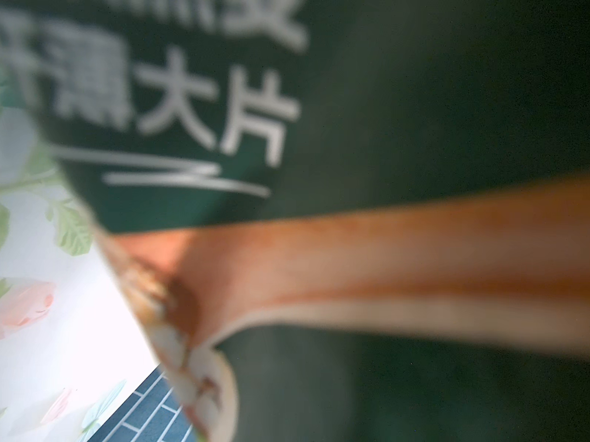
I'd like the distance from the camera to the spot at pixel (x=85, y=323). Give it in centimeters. Around 28.0 centimeters.
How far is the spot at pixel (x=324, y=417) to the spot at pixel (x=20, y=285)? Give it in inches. Roughly 9.8 inches in a straight line.
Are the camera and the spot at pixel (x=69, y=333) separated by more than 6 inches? yep
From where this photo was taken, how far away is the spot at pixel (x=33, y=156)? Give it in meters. Roughly 0.164 meters.
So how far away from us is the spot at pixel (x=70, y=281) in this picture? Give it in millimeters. About 233 millimeters.
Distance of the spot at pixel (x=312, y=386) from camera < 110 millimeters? yep
